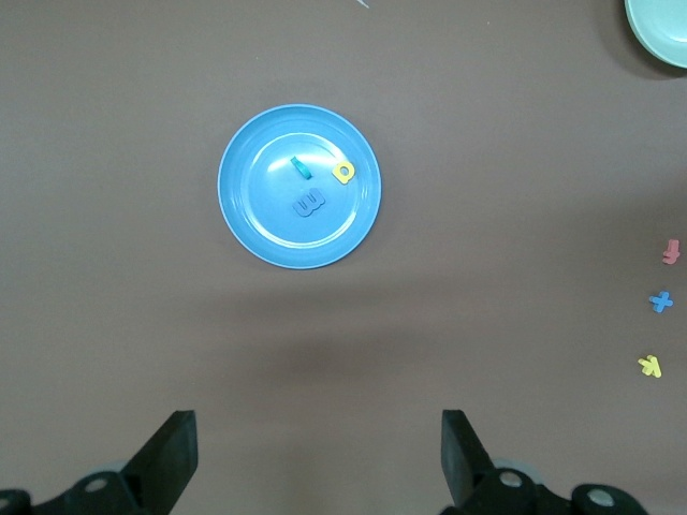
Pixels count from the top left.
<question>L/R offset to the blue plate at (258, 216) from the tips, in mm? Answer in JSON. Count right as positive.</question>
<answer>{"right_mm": -101}</answer>
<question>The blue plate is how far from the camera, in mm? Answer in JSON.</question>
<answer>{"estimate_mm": 521}</answer>
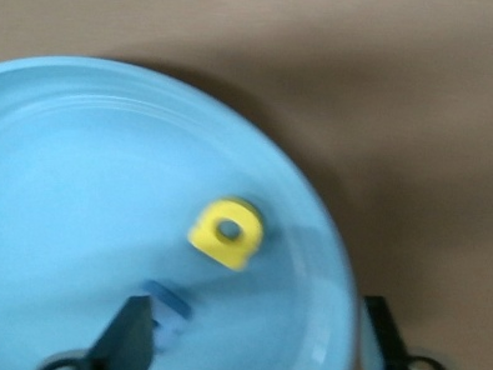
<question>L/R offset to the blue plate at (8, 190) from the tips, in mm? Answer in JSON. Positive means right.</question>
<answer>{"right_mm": -100}</answer>
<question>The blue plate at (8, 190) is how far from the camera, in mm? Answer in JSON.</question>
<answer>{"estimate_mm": 189}</answer>
